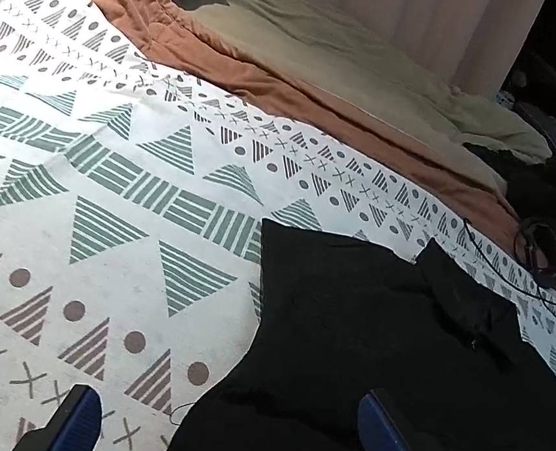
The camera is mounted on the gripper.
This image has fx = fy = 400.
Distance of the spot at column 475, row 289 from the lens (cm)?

Around 48 centimeters.

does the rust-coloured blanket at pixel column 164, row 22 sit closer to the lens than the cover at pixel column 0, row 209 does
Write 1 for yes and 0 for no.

0

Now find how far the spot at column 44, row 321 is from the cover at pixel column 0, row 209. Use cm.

Around 11 centimeters.

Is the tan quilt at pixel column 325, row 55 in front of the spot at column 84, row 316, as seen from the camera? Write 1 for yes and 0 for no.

0

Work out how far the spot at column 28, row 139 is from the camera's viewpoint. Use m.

Around 0.33 meters.

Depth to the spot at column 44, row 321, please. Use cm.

Around 21 centimeters.

